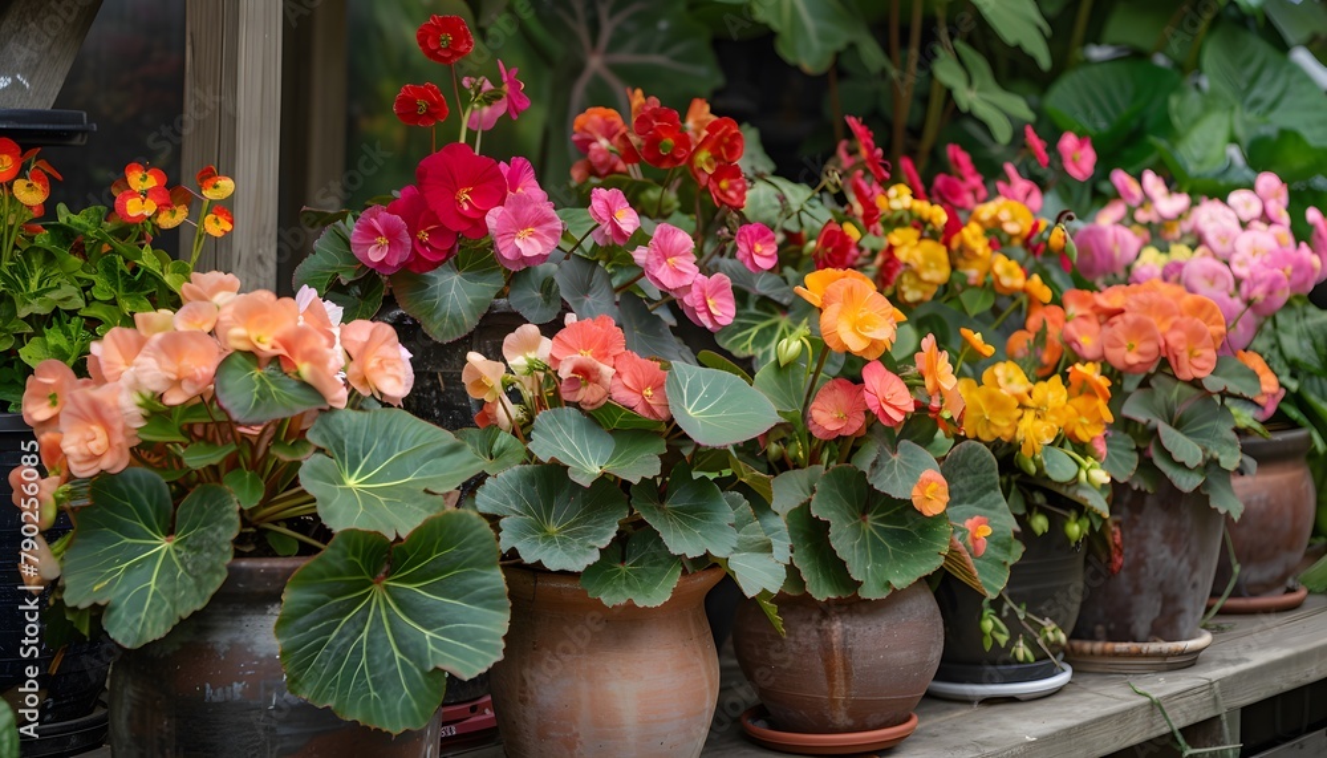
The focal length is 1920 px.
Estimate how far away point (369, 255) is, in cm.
175.5
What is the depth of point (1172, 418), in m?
2.117
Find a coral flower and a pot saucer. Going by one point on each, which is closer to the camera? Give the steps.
Coral flower: at (96, 432), depth ≈ 146.7 cm
Pot saucer: at (1135, 655), depth ≈ 213.9 cm
Depths: 146.7 < 213.9
Closer: coral flower
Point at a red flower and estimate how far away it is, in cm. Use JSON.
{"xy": [461, 187], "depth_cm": 173.9}
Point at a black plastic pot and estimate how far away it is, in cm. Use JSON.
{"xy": [1026, 588], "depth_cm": 202.5}
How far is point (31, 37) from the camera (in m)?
1.869
